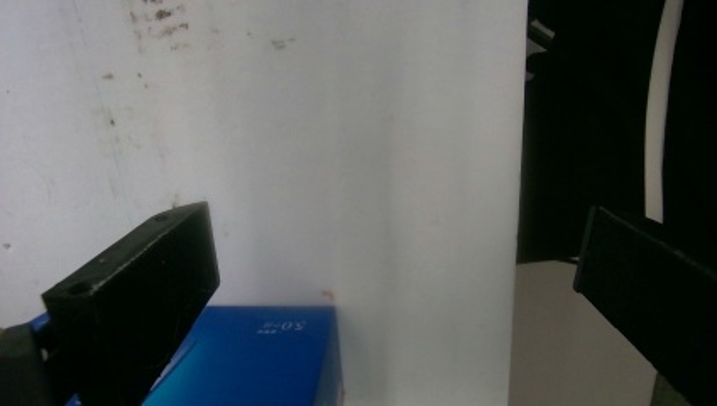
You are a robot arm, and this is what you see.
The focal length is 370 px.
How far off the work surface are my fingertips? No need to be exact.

16 cm

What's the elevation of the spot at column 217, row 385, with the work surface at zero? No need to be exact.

9 cm

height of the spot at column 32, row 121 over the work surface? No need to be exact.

0 cm

